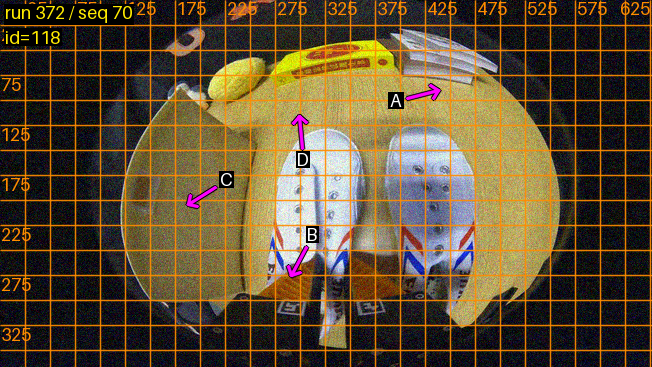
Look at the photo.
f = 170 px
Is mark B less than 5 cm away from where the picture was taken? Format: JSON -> {"answer": false}
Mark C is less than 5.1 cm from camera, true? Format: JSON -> {"answer": false}
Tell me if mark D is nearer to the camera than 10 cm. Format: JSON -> {"answer": false}
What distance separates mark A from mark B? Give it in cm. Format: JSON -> {"answer_cm": 35.1}
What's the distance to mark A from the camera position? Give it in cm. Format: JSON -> {"answer_cm": 19.1}
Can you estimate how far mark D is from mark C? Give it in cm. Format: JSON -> {"answer_cm": 21.2}
